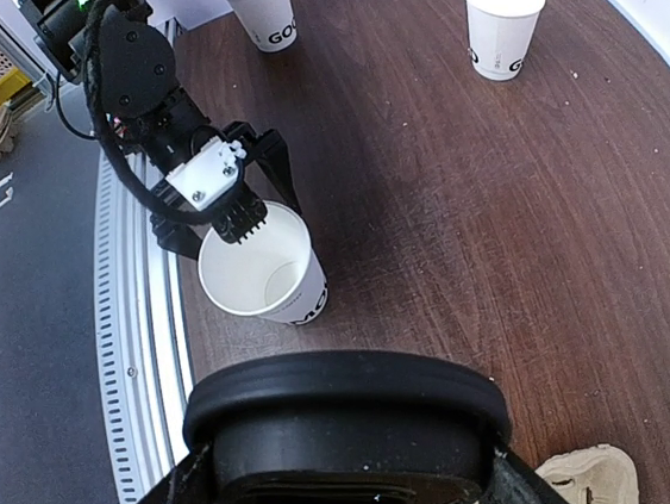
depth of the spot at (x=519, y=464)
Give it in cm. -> 7.6 centimetres
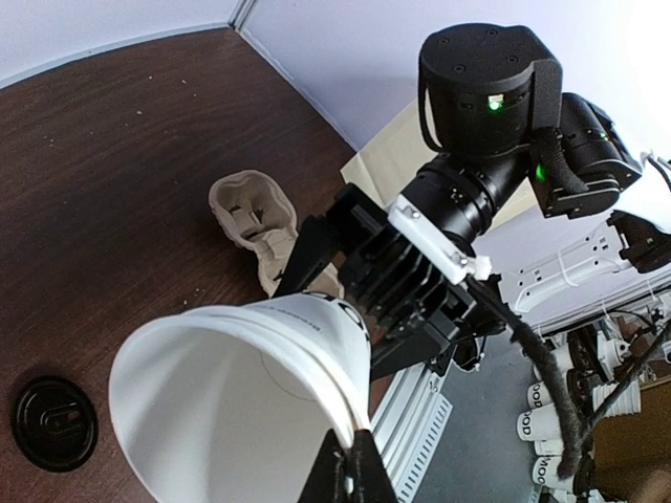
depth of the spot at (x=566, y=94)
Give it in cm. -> 20.0 centimetres
